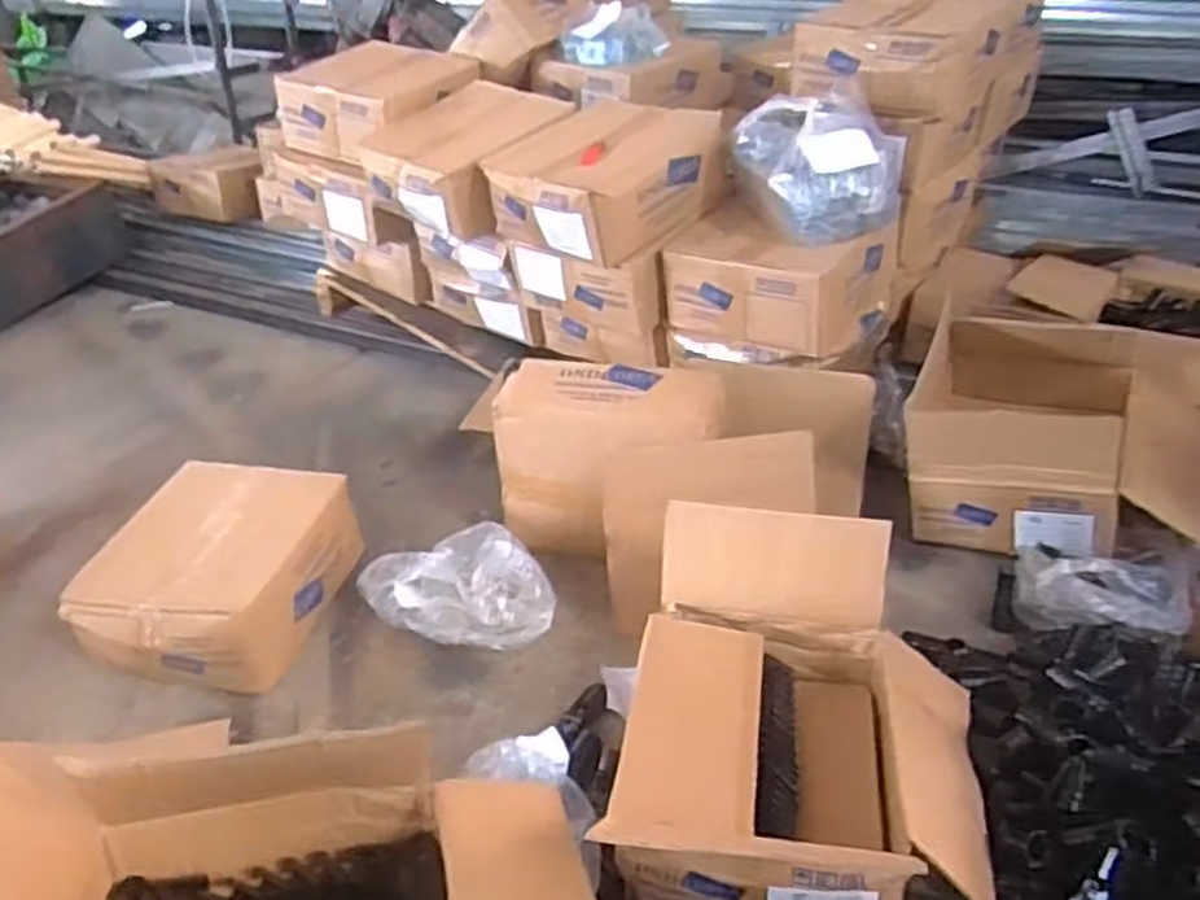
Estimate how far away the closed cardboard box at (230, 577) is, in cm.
129.7
